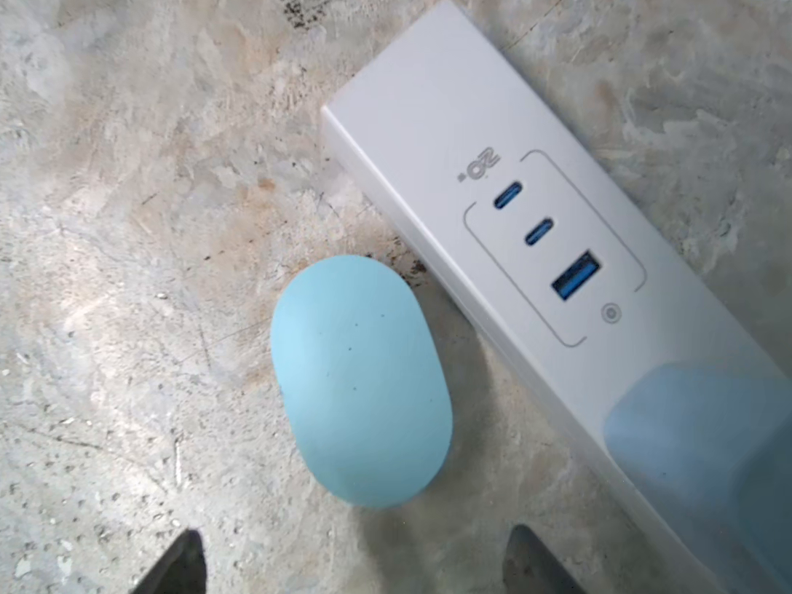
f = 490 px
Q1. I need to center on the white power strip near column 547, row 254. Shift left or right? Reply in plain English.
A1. Hmm, right.

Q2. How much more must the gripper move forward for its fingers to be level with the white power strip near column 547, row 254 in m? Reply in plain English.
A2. Approx. 0.045 meters.

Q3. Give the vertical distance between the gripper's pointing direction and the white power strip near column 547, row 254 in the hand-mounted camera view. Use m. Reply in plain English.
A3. It's 0.039 meters up.

